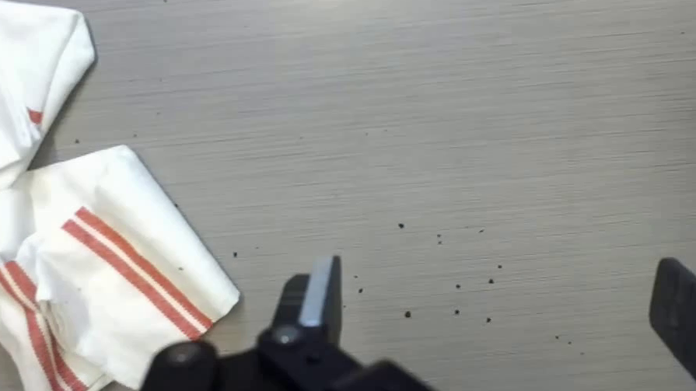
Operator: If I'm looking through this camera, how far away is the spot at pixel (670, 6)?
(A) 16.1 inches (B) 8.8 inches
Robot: A
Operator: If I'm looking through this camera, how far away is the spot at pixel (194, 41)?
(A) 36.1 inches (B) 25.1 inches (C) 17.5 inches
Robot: C
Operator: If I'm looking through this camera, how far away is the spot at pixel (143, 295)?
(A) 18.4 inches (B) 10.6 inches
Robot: A
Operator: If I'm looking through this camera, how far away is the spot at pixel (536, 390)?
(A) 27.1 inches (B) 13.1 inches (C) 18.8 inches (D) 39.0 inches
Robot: C
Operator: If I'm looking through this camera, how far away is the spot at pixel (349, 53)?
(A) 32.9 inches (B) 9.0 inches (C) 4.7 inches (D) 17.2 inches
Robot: D
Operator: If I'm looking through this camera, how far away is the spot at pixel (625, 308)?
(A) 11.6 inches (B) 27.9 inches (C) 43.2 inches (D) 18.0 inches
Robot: D
